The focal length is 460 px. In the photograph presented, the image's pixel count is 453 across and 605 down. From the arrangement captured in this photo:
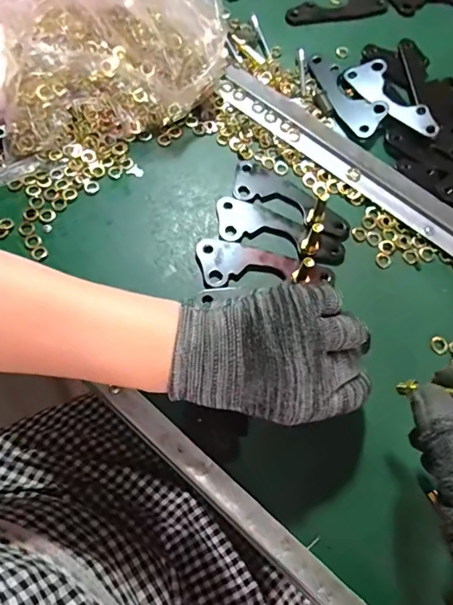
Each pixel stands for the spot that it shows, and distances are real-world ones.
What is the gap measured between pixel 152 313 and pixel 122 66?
24.8 cm

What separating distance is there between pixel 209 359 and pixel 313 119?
274 millimetres

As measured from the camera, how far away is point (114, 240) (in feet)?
1.229

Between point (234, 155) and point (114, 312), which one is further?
point (234, 155)

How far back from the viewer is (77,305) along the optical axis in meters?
0.264

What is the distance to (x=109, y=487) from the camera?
1.443 feet

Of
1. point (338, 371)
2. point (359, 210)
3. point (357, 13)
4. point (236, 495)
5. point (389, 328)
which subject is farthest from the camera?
point (357, 13)

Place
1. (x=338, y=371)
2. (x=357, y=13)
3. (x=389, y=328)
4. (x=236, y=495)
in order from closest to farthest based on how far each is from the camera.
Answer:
(x=338, y=371) < (x=236, y=495) < (x=389, y=328) < (x=357, y=13)

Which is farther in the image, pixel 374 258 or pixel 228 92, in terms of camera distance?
pixel 228 92

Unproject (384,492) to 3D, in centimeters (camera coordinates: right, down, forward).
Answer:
(10.6, 12.8, 30.6)

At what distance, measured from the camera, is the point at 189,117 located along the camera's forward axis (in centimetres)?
42.4

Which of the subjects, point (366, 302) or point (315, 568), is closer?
point (315, 568)

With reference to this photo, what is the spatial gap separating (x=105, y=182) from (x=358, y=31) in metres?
0.309

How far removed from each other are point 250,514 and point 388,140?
339mm

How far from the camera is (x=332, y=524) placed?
0.979 feet

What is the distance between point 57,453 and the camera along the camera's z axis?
0.427 meters

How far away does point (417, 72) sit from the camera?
1.481 feet

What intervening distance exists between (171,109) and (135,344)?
236 millimetres

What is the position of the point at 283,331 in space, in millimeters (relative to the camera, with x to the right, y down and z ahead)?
(32, 16, 255)

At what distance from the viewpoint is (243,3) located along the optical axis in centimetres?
48.2

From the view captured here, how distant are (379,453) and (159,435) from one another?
15.3cm

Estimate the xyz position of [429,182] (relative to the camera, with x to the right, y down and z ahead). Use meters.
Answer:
(0.179, -0.105, 0.401)

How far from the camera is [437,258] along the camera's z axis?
1.248 ft
